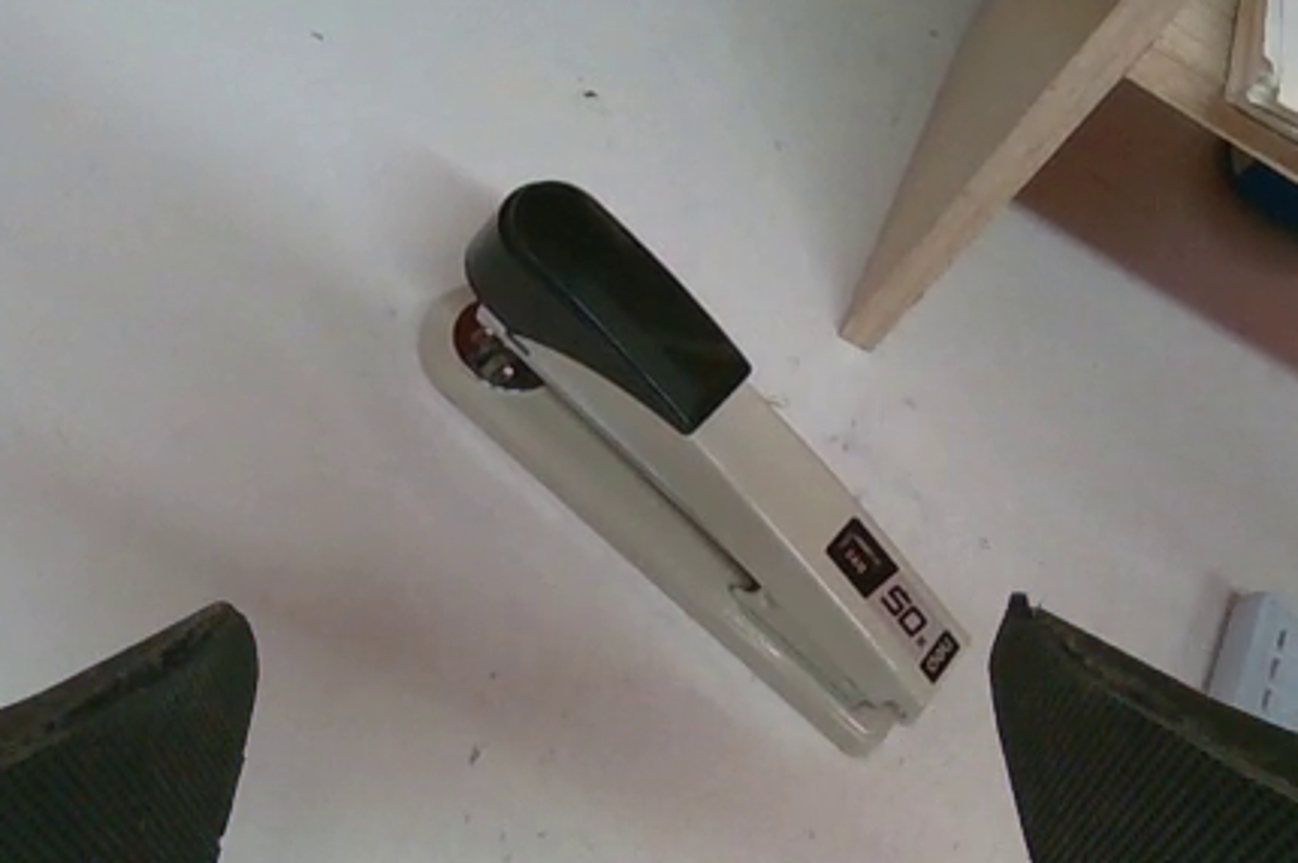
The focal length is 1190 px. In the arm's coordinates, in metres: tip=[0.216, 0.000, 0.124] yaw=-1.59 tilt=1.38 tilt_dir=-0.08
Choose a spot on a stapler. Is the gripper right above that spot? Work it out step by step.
Stapler: at (569, 351)
Going straight down, the gripper lands at: (443, 828)
Offset right in the picture ≈ 0.011 m
Offset up in the picture ≈ 0.093 m
Picture right, in the arm's axes = (cos(yaw), sin(yaw)) = (cos(-1.59), sin(-1.59)) = (-0.019, -1.000)
Picture up, in the arm's axes = (-sin(yaw), cos(yaw)) = (1.000, -0.019)
Move = offset right × picture right + offset up × picture up = 0.011 × (-0.019, -1.000) + 0.093 × (1.000, -0.019) = (0.093, -0.013) m
Goal = tip + move = (0.216, 0.000) + (0.093, -0.013) = (0.309, -0.013) m
Length of the move = √(0.093² + (-0.013)²) = 0.094 m
Lined up (within 0.02 m)? 0.094 ≥ 0.02, so no
